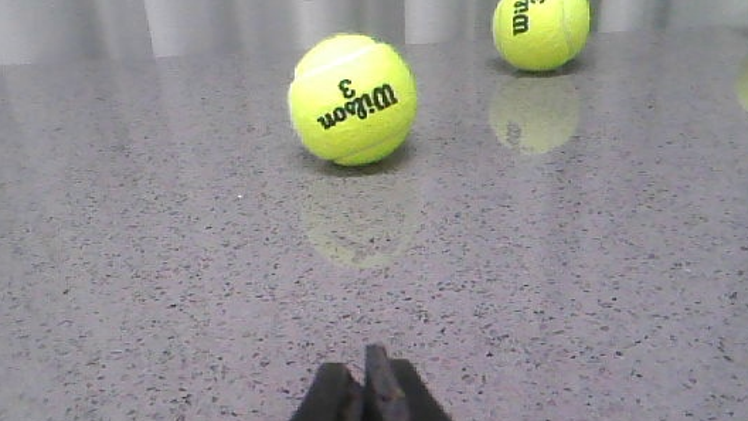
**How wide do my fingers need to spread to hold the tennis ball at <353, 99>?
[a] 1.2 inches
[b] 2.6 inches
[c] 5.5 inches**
b

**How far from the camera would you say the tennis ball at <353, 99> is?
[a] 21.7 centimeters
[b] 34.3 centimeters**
b

